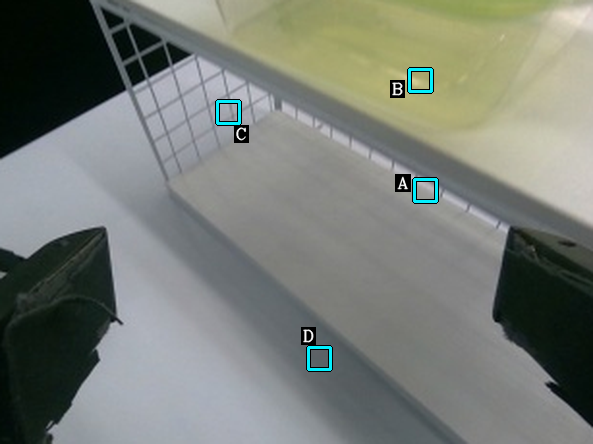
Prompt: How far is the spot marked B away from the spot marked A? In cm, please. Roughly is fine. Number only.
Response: 25

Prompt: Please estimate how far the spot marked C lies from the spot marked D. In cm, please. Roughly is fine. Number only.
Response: 31

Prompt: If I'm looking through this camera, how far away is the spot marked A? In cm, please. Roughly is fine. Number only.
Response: 38

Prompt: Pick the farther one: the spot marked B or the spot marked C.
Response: spot marked C

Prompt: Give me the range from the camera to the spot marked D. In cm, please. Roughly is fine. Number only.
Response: 30

